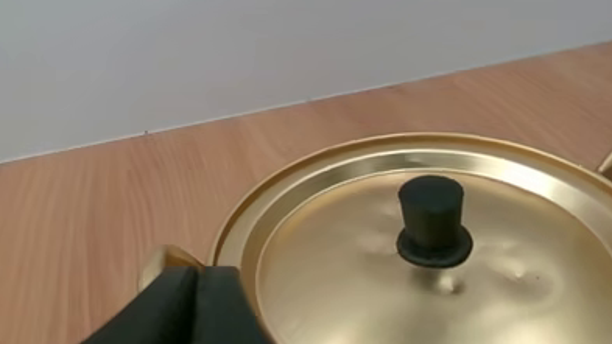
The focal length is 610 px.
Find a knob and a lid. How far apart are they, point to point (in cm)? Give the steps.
Knob: at (433, 242), depth ≈ 21.3 cm
Lid: at (467, 288), depth ≈ 20.4 cm
Difference in the image plane ≈ 1.7 cm
Depth difference = 21.3 - 20.4 = 0.9 cm
Distance = sqrt(difference in the image plane^2 + depth difference^2) = sqrt(1.7^2 + 0.9^2) = 1.9 cm
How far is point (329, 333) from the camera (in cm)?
20.0
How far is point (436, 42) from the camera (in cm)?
50.8
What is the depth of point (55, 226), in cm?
40.2
